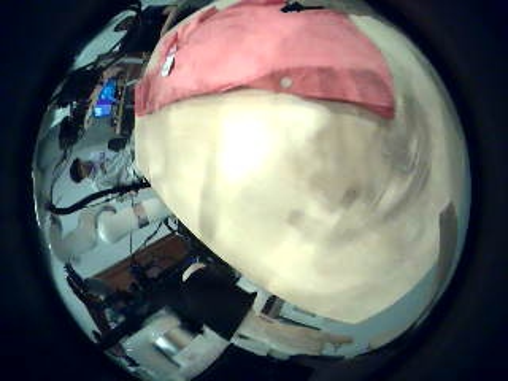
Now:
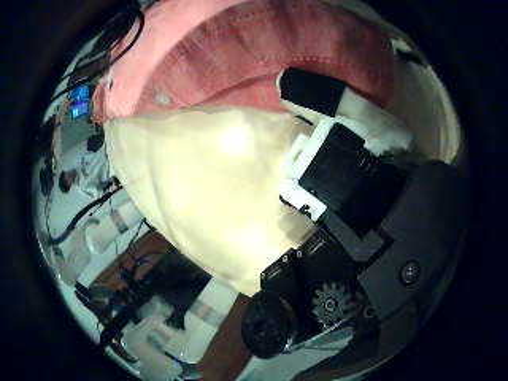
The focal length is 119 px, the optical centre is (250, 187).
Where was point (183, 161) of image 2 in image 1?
[266, 133]
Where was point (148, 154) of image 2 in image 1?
[215, 133]
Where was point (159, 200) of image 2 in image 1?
[211, 182]
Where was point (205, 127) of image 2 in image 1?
[295, 108]
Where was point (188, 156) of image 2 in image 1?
[273, 128]
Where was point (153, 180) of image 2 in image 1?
[212, 159]
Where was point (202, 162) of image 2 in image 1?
[287, 132]
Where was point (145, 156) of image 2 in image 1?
[209, 136]
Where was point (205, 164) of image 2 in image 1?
[291, 133]
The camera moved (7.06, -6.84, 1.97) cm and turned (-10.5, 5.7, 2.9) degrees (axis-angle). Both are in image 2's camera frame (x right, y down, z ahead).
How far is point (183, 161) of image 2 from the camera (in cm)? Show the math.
Same point in image 1: (266, 133)
Lens distortion: too large to triangulate
Depth ≈ 11.0 cm
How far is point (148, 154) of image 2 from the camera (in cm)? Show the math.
Same point in image 1: (215, 133)
Lens distortion: too large to triangulate
Depth ≈ 13.8 cm
